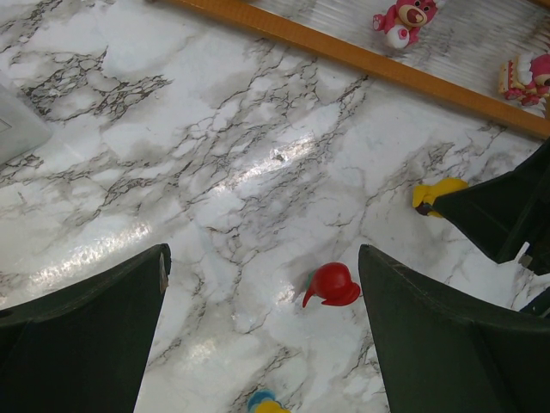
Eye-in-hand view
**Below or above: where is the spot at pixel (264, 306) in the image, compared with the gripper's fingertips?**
In the image, the spot at pixel (264, 306) is below the gripper's fingertips.

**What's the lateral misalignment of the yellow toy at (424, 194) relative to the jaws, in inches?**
Just about 5.8 inches right.

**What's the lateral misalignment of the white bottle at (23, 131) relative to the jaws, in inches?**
Just about 6.7 inches left.

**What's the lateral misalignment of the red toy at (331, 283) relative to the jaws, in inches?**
Just about 2.0 inches right.

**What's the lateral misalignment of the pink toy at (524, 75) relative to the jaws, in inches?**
Just about 10.5 inches right.

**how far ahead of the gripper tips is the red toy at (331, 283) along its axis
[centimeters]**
Still 4.9 centimeters.

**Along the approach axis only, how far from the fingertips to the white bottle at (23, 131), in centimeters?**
I'd say 10.9 centimeters.

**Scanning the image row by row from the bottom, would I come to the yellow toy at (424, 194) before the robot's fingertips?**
No.

